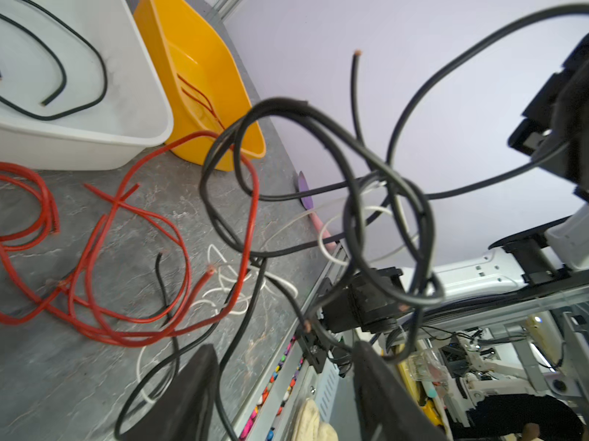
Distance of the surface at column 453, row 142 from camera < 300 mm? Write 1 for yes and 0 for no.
0
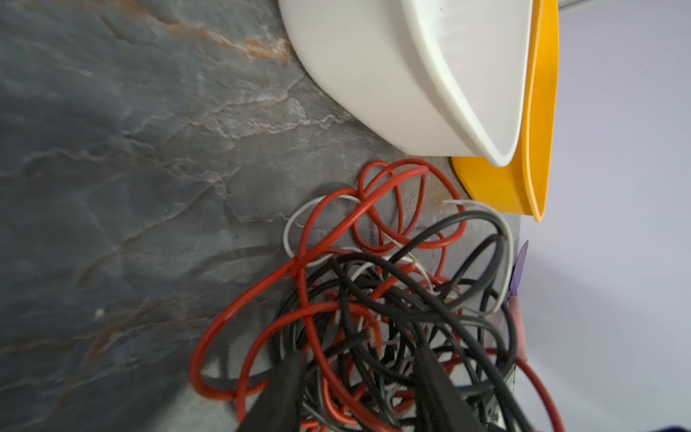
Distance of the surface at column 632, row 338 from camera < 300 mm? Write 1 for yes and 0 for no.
0
